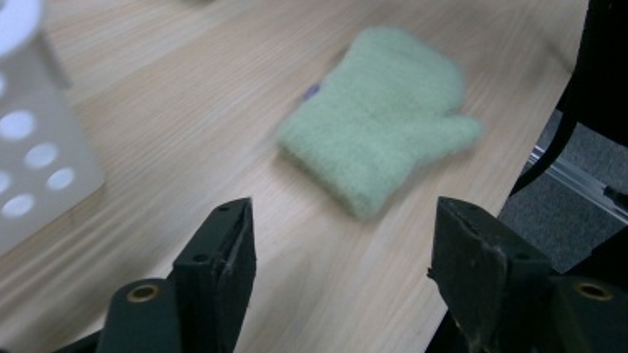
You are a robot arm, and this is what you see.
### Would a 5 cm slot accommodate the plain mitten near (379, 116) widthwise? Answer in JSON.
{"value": false}

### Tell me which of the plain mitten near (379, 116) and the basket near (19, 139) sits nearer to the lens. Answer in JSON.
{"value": "basket"}

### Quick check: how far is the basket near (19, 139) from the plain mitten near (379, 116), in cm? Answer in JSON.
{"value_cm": 13.7}

